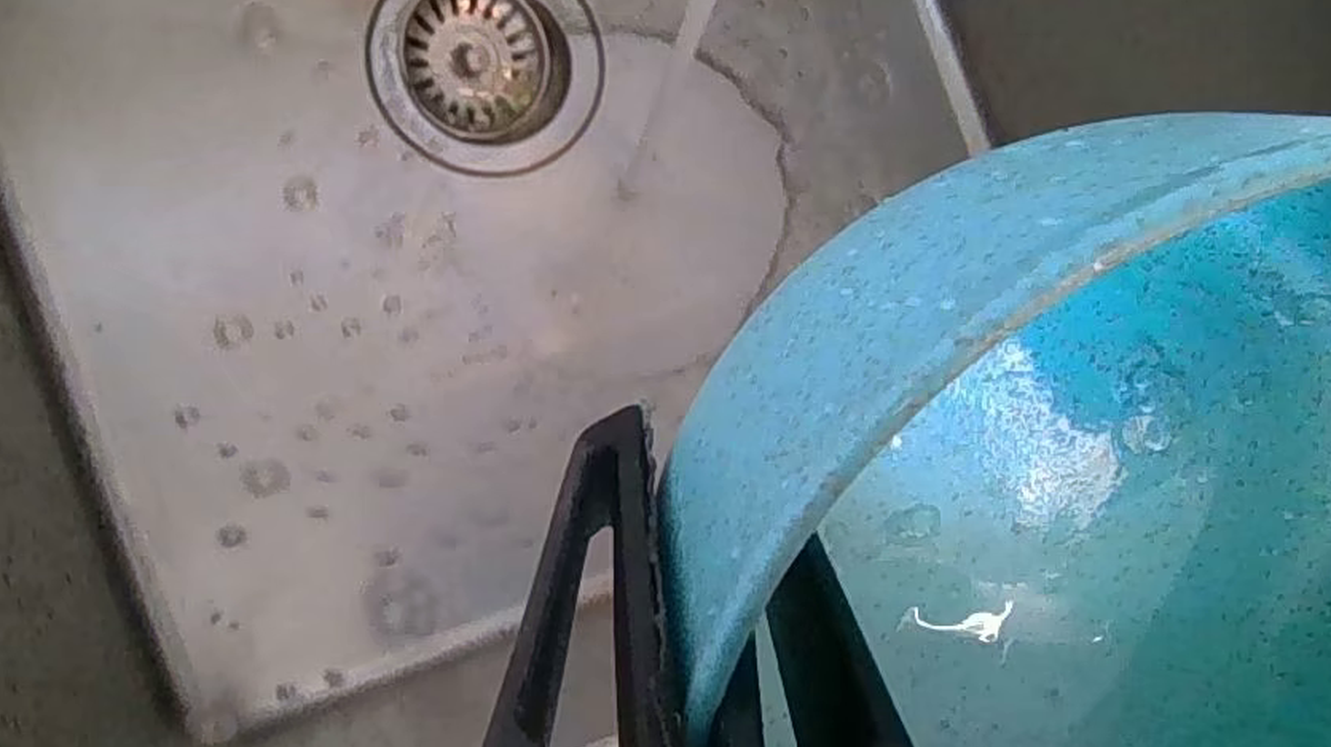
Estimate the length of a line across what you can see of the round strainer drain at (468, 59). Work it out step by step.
Actual size ≈ 12.0 cm
Opposite edges: (369, 59), (601, 59)
Size in the image = 601 - 369 = 232 px
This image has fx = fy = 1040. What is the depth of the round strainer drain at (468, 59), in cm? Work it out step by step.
Distance = focal length · actual size / size in the image = 1040 · 12.0 / 232 = 53.8 cm
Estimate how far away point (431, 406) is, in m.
0.510
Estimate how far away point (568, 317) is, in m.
0.525
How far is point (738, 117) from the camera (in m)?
0.548
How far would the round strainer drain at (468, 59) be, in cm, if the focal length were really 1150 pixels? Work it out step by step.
Distance = focal length · actual size / size in the image = 1150 · 12.0 / 232 = 59.5 cm
